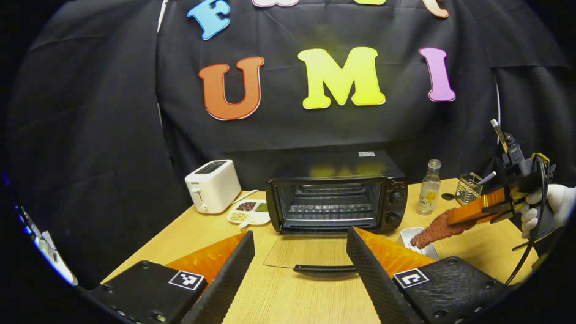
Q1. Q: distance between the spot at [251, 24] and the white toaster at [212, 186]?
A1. Approx. 773 mm.

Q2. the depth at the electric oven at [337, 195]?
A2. Approx. 577 mm.

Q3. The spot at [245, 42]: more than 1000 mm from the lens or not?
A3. No.

